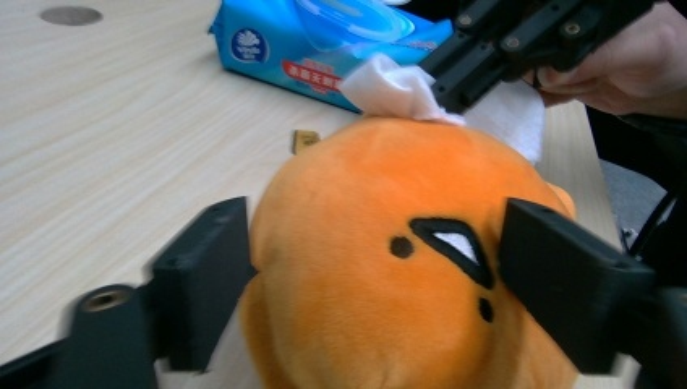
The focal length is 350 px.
Tell me whether the point at (253, 119) is closer to the camera than the point at (457, 368).
=> No.
The point at (478, 230) — depth? No need to be exact.
=> Roughly 10 cm.
Compute the norm of the vector from the point at (563, 300) to the point at (253, 119). No need to be exact.
=> Roughly 24 cm.
Report the point-to-point distance between the point at (119, 195) and the point at (248, 68). No need to be exact.
=> Roughly 15 cm.
Along the viewing direction, how far away is the point at (119, 195)? No need to be exact.
=> Roughly 20 cm.
